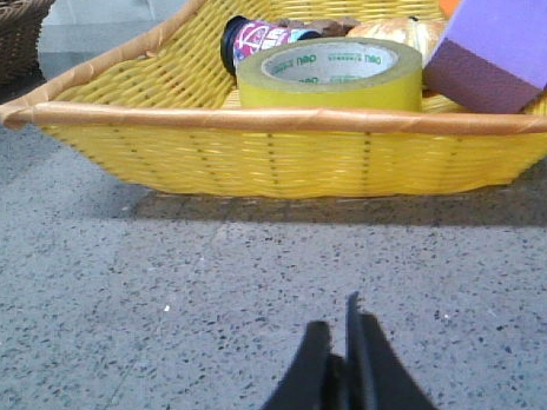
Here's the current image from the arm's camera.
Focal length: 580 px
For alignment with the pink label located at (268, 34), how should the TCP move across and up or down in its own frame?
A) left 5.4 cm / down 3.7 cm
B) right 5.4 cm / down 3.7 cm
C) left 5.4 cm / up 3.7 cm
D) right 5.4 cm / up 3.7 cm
C
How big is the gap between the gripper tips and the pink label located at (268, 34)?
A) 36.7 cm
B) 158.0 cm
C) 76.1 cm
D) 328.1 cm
A
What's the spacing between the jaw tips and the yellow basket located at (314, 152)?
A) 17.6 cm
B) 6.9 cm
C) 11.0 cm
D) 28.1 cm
A
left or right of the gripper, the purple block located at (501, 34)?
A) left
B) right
B
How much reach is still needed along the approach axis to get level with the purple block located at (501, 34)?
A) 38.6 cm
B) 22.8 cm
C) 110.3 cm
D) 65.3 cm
B
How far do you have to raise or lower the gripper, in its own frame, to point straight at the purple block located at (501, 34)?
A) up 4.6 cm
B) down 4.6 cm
A
